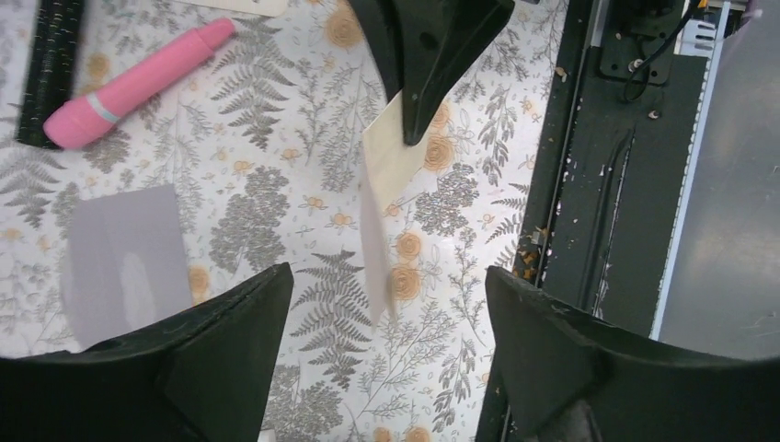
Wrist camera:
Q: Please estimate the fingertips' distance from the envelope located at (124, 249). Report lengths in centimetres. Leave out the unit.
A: 44.7
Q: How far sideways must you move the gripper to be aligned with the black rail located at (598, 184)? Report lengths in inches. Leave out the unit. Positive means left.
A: -8.7
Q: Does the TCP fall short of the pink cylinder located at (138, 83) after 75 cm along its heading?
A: no
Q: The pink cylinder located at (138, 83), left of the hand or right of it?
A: left
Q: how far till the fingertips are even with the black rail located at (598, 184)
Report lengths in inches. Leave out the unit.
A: 8.7
